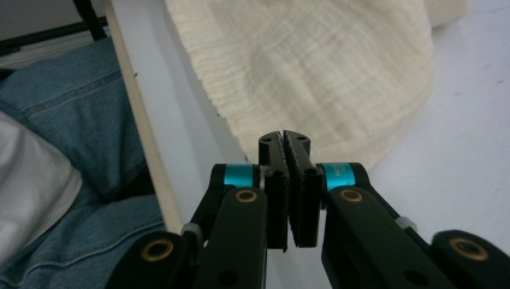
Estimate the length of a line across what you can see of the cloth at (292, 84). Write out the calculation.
Real size ≈ 15.1 cm
Edges: (202, 84), (431, 84)
Size in pixels = 431 - 202 = 229 px
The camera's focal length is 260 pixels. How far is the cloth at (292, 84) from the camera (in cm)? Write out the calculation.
Depth = focal length * real size / size in pixels = 260 * 15.1 / 229 = 17.1 cm
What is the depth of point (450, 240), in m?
0.056
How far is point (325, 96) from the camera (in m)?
0.164
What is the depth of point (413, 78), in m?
0.169
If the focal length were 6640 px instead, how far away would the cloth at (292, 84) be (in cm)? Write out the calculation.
Depth = focal length * real size / size in pixels = 6640 * 15.1 / 229 = 437.8 cm
